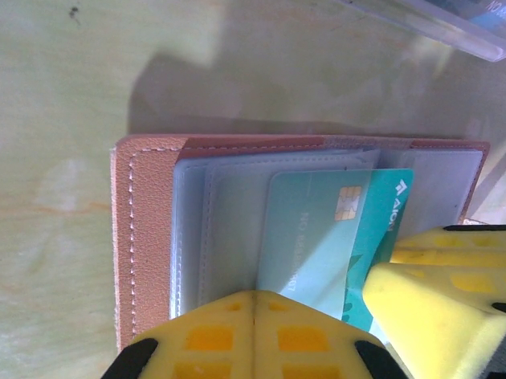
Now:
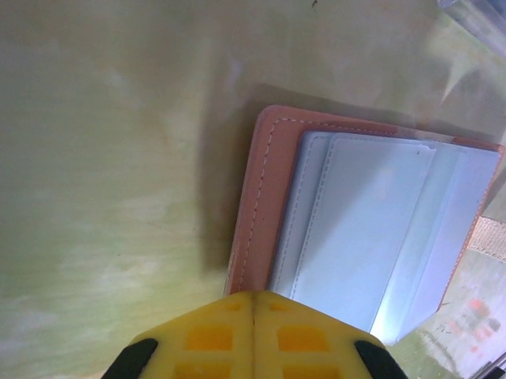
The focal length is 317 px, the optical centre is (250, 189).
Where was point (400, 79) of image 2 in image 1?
[272, 89]
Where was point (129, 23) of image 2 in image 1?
out of view
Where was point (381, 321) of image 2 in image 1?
hidden
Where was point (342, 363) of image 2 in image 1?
on the gripper
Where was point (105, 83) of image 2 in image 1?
out of view
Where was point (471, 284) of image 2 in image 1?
hidden
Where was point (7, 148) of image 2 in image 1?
out of view
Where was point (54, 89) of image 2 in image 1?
out of view
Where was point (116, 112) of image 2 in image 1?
out of view
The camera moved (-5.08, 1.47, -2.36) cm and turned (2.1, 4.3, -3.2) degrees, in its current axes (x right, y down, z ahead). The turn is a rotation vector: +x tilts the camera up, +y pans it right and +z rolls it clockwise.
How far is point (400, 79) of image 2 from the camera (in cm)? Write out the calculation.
In image 1: (272, 89)
Lens distortion: small
Corrected for the turn = (272, 89) rotated by (-2.1, -4.3, 3.2) degrees = (253, 103)
Parallax in x = 253 - 400 = -147 px
Pixels from centre = 253 - 250 = 3 px
Depth = (focal length · move right - pixels from centre · move ahead) / parallax = (317 · (-5.08) - 3 · (-2.36)) / (-147) = (-1610.36 - (-7.08)) / (-147) = -1603.28 / (-147) = 10.9 cm
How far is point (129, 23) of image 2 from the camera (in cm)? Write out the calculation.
In image 1: out of view, so can't triangulate
Depth by eye ≈ 5.9 cm
